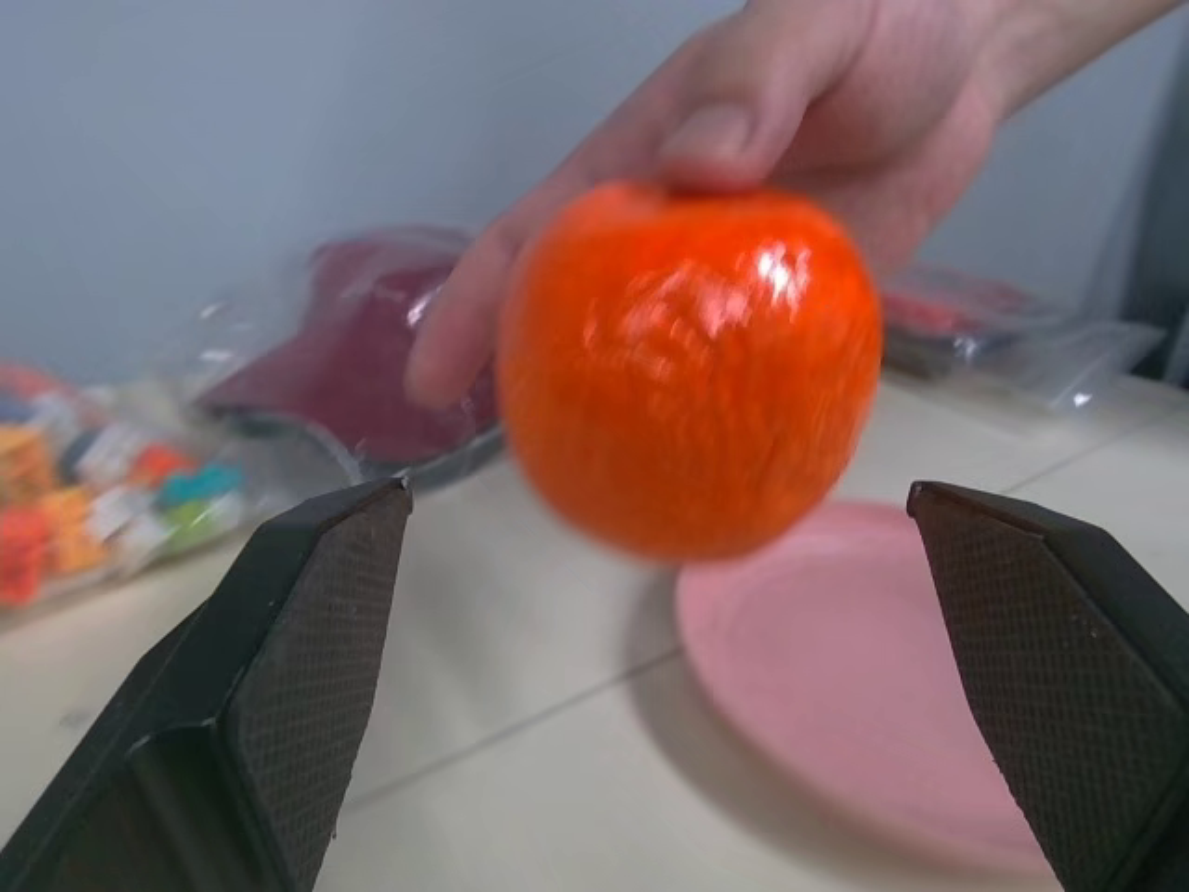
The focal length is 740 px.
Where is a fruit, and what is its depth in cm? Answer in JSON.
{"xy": [692, 342], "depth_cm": 9.3}
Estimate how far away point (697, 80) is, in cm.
12.3
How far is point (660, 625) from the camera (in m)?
0.31
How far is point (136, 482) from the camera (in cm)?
31.9
